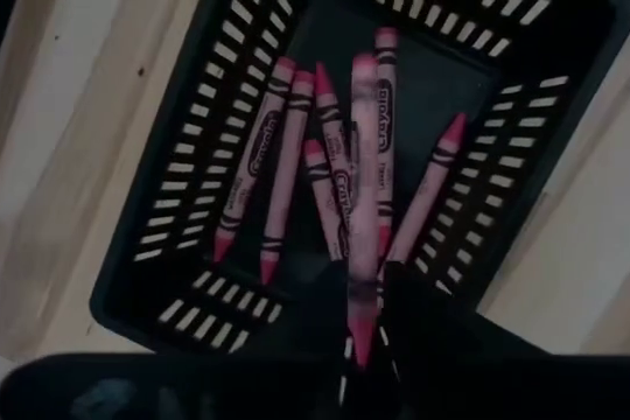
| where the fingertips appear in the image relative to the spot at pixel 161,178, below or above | below |
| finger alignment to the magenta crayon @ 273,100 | 3.7 cm to the left, 4.6 cm up |
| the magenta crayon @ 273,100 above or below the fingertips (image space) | above |
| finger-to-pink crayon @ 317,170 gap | 6.4 cm |
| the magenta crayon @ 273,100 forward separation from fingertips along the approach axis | 6.5 cm |
